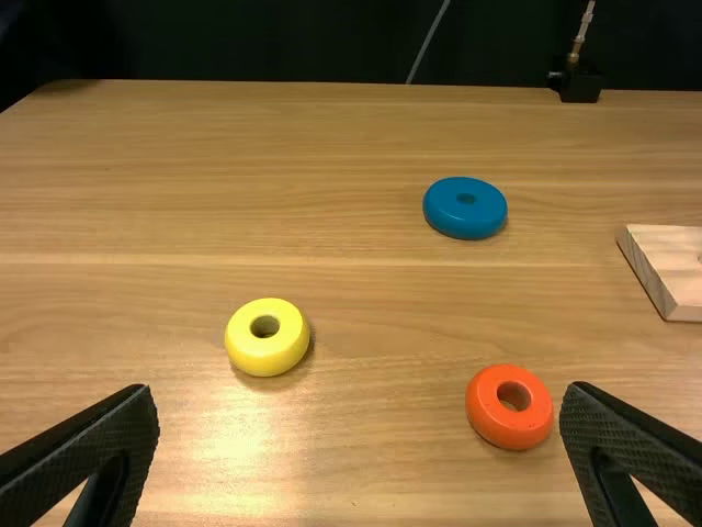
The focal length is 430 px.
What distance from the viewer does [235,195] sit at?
37.3 centimetres

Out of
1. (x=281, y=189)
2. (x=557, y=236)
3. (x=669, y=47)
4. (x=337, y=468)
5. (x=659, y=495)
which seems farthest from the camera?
(x=669, y=47)

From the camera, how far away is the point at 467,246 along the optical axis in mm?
328

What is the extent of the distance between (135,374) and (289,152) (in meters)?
0.264

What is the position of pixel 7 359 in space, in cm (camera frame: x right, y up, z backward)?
(-20.1, -5.7, -24.6)

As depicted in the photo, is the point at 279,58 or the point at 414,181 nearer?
the point at 414,181

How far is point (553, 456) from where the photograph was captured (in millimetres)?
210

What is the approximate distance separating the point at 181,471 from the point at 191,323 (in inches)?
3.63

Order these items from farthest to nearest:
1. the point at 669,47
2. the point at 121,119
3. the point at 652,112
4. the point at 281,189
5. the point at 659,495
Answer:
the point at 669,47, the point at 652,112, the point at 121,119, the point at 281,189, the point at 659,495

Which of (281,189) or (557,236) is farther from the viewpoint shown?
(281,189)

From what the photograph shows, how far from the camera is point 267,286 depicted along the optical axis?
0.962 ft

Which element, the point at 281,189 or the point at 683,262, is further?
the point at 281,189

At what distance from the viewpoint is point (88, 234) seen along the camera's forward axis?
0.330 metres

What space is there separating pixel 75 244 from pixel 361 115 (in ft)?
1.049

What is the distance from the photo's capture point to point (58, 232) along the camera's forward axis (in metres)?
0.332

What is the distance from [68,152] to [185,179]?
0.140 metres

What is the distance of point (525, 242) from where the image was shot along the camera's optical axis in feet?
1.095

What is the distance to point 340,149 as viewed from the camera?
0.436 meters

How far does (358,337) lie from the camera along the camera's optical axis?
26.2 cm

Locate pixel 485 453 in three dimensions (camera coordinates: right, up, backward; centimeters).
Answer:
(6.4, -9.5, -21.0)

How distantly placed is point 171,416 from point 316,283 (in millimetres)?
120

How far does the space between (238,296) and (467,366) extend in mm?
152

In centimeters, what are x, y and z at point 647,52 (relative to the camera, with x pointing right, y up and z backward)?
(43.4, 31.0, -63.0)
